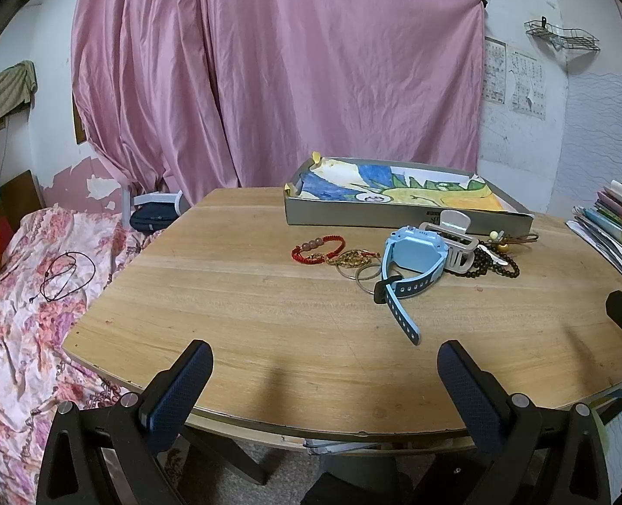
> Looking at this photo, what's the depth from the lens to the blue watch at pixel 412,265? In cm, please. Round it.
23
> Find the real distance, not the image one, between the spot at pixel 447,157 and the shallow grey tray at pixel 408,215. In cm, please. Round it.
73
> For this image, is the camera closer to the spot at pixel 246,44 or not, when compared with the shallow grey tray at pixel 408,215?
nope
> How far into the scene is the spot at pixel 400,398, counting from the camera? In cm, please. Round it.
14
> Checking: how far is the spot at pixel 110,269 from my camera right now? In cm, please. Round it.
68
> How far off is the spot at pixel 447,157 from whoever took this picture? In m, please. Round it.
0.84
